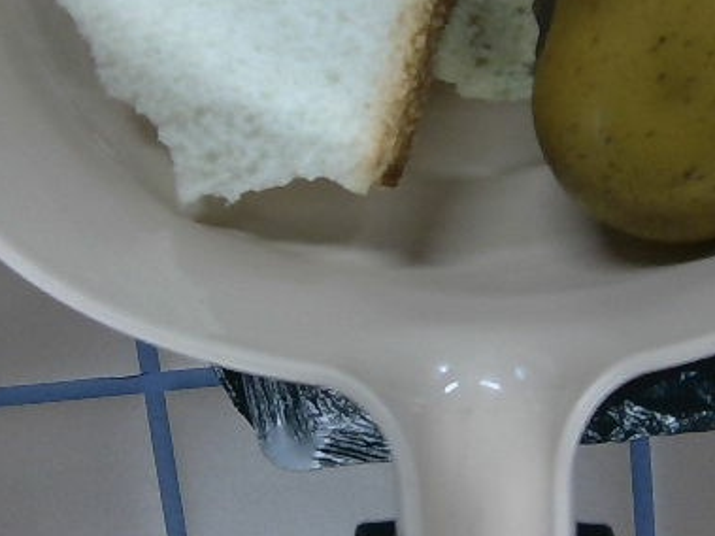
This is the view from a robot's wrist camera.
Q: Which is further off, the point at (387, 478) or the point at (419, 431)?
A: point at (387, 478)
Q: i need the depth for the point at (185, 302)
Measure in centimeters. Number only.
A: 17.6
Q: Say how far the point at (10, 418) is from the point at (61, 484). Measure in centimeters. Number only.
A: 4.2
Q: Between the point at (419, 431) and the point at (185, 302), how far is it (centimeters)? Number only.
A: 5.6
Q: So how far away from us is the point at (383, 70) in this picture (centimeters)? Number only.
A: 18.6
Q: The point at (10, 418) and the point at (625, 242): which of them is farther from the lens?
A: point at (10, 418)
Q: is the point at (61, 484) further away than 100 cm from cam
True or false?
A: False
